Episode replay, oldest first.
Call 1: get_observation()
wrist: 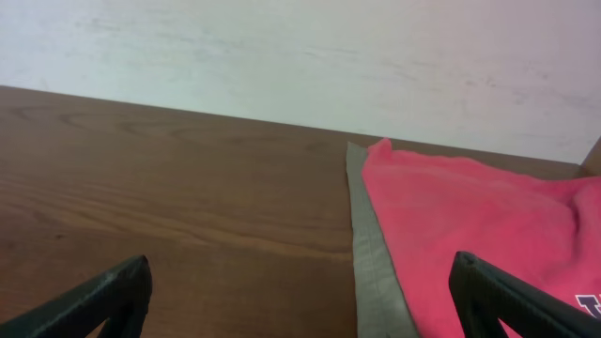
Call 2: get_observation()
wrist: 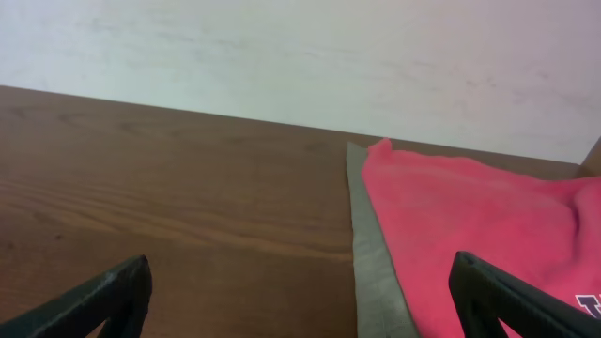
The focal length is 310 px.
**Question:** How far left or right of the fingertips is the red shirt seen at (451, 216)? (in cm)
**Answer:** right 17.9 centimeters

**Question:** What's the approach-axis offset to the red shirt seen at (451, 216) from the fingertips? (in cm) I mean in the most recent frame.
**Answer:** ~23.1 centimeters

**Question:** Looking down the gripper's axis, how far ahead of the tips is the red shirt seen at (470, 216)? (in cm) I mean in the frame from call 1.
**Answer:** ~23.3 centimeters

